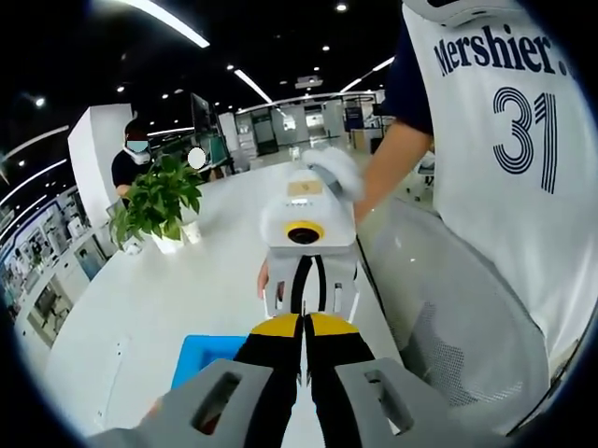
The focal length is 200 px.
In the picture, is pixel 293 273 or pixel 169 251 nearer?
pixel 293 273

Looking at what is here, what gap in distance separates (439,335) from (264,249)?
468 millimetres

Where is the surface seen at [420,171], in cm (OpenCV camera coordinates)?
(147.5, -67.4, 207.1)

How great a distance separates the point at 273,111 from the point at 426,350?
18.915ft

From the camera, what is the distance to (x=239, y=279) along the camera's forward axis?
0.448 m

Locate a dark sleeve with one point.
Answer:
[408,89]

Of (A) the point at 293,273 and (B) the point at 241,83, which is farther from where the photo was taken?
(B) the point at 241,83

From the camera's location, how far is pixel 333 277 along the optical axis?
16.7 centimetres

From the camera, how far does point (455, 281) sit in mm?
214

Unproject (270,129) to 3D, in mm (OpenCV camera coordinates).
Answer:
(-876, -2708, 5038)

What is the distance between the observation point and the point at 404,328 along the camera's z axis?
0.263 metres

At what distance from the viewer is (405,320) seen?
0.270m

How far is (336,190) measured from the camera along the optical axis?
0.148m

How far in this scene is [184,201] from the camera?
1.813 feet

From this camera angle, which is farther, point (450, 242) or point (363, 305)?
point (363, 305)

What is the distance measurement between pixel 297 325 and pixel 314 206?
0.075m

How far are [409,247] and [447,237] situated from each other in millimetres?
78

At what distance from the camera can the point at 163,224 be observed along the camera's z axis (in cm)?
52.2
